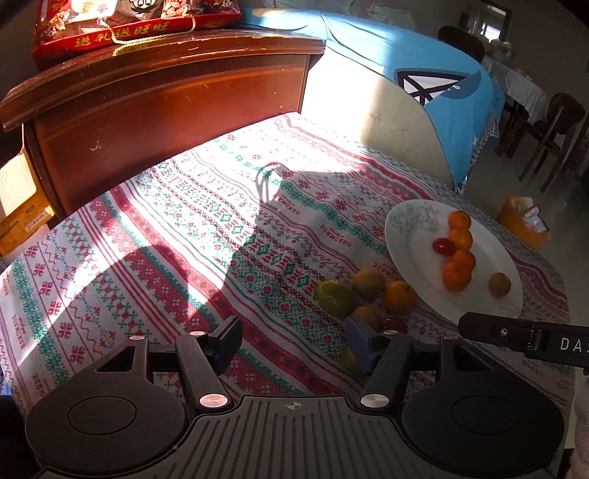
### Can you see whether the spot at (x=353, y=298) or the spot at (x=240, y=438) is farther from the camera? Tell me briefly.
The spot at (x=353, y=298) is farther.

### How far are the spot at (x=420, y=322) and the spot at (x=240, y=438) from each other? Tell me briefly.
About 222 millimetres.

### Looking at this photo, what's the depth of the spot at (x=420, y=322)? Tell me briefly.
Maybe 230 millimetres.

### Say whether the spot at (x=79, y=326) is located less than 90 millimetres from the camera that shot this. Reply YES or NO.
NO

### What's the depth of the spot at (x=331, y=232) in this frame? Tell me briefly.
The depth is 292 millimetres.

### Where along the depth axis is the spot at (x=111, y=157), counting from the camera? Tell me briefly.
The camera is 251 millimetres from the spot at (x=111, y=157).

### Work out how far the spot at (x=111, y=157) is from the spot at (x=326, y=292). Tell me briefly.
Roughly 279 millimetres in a straight line.

### Need depth of the spot at (x=326, y=292) from the camera. Tell me briefly.
219 millimetres or so.

